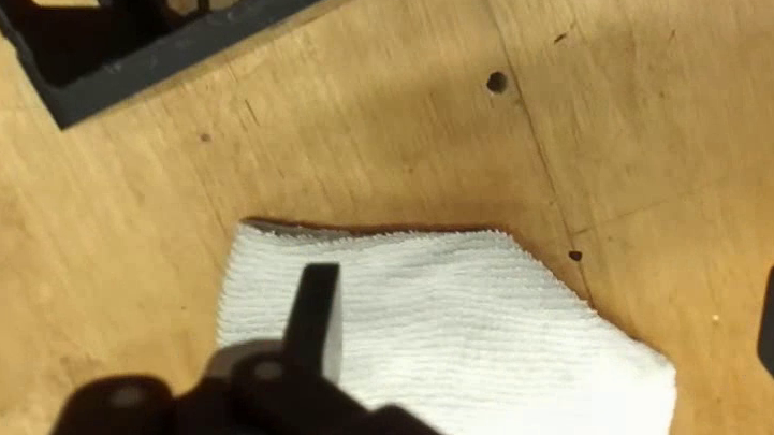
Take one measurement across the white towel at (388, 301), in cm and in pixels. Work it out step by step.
Actual size ≈ 22.4 cm
Opposite edges: (237, 233), (668, 428)
Apparent size = √((668 - 237)² + (428 - 233)²) = 473 px
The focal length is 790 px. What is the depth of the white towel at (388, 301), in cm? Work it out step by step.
Depth = focal length × actual size / apparent size = 790 × 22.4 / 473 = 37.4 cm
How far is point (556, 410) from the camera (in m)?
0.367
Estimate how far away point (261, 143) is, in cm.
35.8
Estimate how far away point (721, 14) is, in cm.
35.0
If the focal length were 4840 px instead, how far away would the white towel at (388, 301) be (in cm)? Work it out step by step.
Depth = focal length × actual size / apparent size = 4840 × 22.4 / 473 = 229.2 cm
